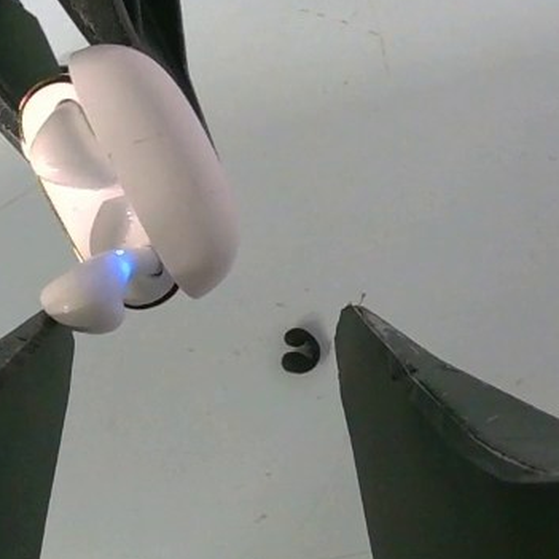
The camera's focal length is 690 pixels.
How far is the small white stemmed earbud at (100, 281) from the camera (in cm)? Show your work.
Real span ≈ 1.4 cm
Opposite edges: (87, 259), (123, 319)
Span in pixels = √((123 − 87)² + (319 − 259)²) = 70 px
Depth = focal length × real span ÷ span in pixels = 690 × 1.4 ÷ 70 = 13.8 cm
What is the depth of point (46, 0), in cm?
47.6
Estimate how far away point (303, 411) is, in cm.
41.1
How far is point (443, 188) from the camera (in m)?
0.405
